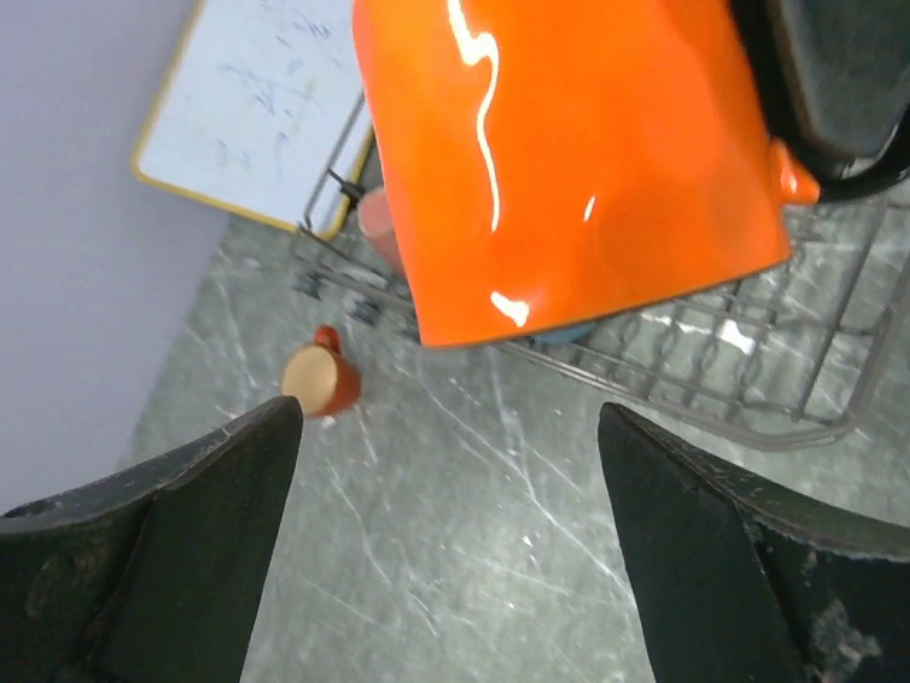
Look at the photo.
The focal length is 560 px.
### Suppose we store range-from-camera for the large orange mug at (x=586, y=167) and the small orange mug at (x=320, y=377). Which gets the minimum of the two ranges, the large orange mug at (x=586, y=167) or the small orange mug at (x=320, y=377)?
The large orange mug

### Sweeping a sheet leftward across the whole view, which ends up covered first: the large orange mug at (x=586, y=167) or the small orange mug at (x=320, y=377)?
The large orange mug

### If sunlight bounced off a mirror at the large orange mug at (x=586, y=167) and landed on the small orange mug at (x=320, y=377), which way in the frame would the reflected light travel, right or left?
Left

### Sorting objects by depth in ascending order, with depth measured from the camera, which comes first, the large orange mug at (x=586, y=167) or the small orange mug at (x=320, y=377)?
The large orange mug

